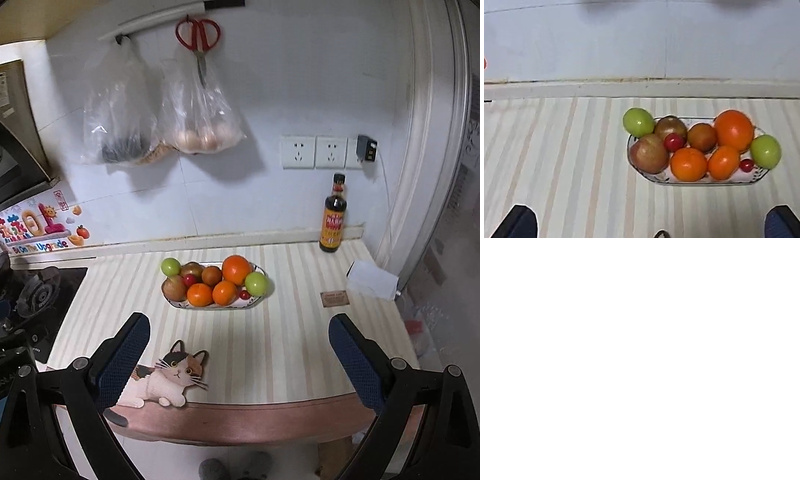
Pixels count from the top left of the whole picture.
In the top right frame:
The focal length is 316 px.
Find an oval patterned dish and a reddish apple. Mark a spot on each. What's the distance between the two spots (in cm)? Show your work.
Oval patterned dish: pixel (710, 181), depth ≈ 54.2 cm
Reddish apple: pixel (649, 153), depth ≈ 51.6 cm
Gap in the image plane ≈ 12.0 cm
Depth gap = 54.2 - 51.6 = 2.6 cm
Total distance = √(gap in the image plane² + depth gap²) = √(12.0² + 2.6²) = 12.3 cm
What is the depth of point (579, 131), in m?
0.635
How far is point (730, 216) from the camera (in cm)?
49.9
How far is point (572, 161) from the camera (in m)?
0.582
